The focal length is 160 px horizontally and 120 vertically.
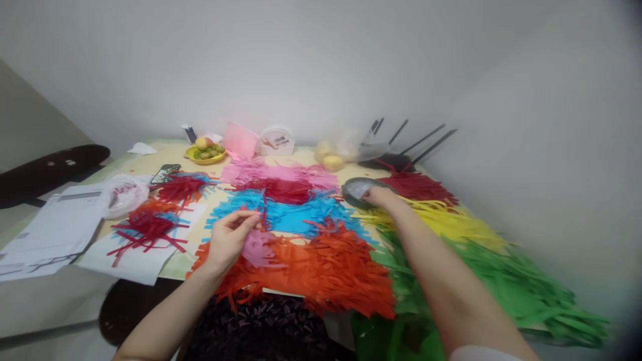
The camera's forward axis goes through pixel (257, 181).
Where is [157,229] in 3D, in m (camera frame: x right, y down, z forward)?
(-0.269, 0.172, 0.431)

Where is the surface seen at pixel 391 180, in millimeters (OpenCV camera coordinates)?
(538, -5, 642)

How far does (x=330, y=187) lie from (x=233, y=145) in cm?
50.4

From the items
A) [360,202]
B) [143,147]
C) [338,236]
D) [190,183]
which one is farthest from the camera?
[143,147]

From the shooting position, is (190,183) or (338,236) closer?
(338,236)

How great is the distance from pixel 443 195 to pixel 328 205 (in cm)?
48.8

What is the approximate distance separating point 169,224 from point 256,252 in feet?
0.969

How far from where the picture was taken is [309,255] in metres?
0.402

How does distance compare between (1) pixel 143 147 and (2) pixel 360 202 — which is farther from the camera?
(1) pixel 143 147

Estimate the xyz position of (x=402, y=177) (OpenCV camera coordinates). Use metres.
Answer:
(0.607, -0.024, 0.667)

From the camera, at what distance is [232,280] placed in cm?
35.2

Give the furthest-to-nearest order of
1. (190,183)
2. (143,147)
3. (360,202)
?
(143,147) > (190,183) > (360,202)

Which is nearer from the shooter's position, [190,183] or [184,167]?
[190,183]

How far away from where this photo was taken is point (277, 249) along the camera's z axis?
1.388ft

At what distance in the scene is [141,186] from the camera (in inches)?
20.93

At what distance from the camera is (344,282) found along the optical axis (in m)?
0.348

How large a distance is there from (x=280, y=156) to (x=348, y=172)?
0.324 meters

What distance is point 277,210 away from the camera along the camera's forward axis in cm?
50.6

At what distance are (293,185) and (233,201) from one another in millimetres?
237

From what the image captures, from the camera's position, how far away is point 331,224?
0.451 metres

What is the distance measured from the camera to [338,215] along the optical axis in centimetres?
48.0

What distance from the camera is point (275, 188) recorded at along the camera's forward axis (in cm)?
59.6

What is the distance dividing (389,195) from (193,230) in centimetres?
55.7
